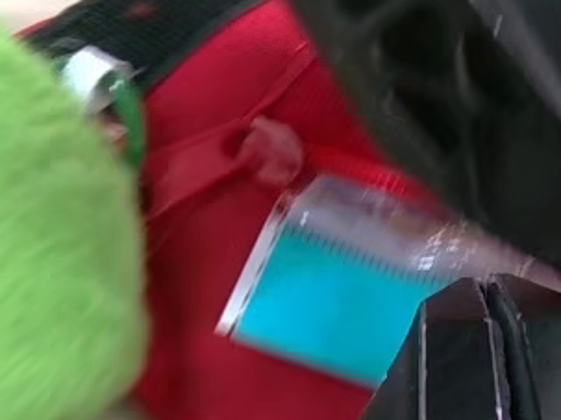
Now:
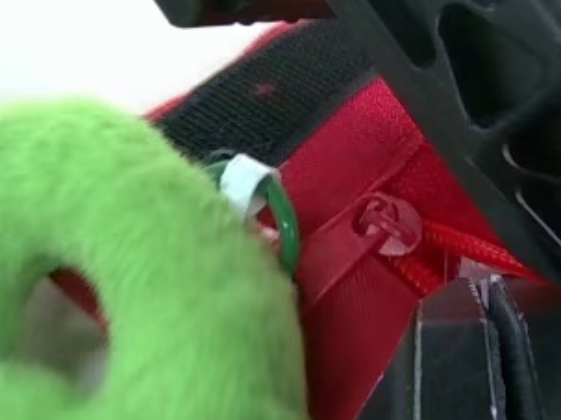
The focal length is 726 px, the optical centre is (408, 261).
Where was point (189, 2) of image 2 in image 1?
out of view
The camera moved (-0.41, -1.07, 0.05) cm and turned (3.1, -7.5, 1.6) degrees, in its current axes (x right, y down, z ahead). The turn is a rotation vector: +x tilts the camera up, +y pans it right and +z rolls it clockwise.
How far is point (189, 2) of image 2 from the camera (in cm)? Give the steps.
Same point in image 1: out of view, so can't triangulate
Estimated depth ≈ 10.1 cm
